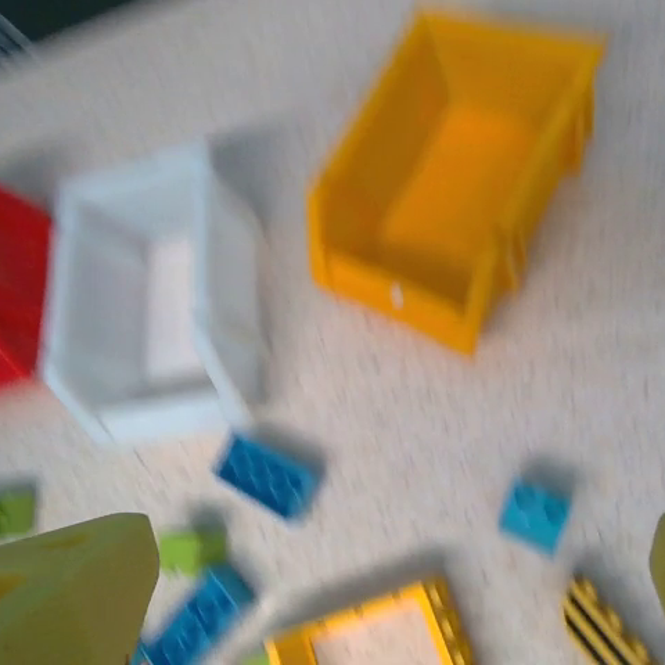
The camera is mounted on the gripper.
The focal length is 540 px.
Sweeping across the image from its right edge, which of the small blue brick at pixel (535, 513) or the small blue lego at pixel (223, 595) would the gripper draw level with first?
the small blue brick
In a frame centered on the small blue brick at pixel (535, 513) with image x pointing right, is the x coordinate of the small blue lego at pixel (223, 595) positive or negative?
negative
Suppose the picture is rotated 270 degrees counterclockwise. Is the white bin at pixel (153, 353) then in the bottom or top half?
top
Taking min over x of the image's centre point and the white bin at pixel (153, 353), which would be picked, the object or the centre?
the object
